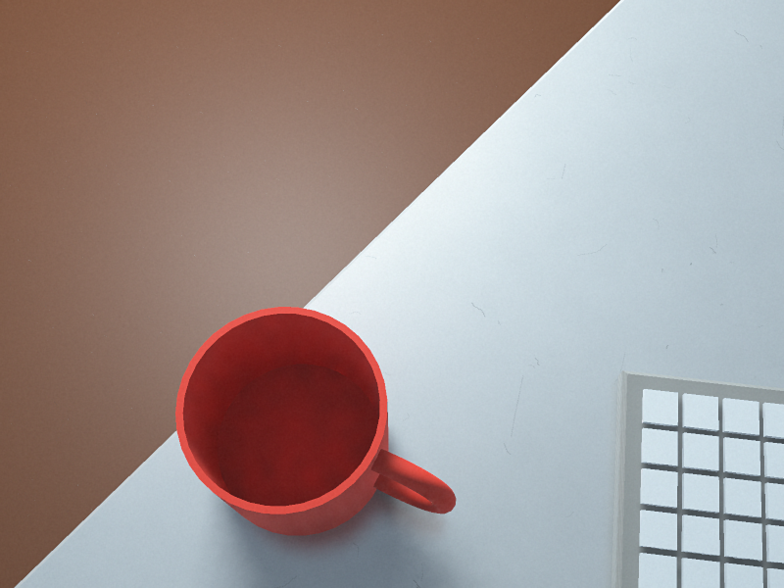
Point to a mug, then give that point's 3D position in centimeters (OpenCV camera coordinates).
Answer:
(294, 423), at (-4.7, 6.3, 44.5)

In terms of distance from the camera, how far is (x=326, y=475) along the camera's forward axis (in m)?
0.44

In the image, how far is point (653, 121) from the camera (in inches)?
20.02

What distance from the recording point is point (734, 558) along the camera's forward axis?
0.41 metres

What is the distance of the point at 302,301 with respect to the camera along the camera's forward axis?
1.27 m

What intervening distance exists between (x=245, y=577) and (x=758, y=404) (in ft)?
0.83

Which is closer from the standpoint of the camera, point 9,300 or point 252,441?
point 252,441

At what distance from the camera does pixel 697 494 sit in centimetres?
42.0

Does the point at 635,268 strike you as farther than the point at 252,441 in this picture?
Yes

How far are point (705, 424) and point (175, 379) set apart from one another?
3.003 feet

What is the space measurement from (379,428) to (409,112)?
1.06 m

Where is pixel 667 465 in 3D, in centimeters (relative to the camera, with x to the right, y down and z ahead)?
(12.8, 7.9, 42.5)

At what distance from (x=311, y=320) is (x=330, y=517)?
8.7 centimetres

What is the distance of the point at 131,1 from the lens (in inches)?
57.15

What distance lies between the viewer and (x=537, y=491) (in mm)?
437

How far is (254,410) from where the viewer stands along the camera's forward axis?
0.45 m

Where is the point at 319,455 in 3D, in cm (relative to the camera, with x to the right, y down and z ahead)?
(-3.5, 7.7, 44.0)

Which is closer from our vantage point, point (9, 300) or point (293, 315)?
point (293, 315)
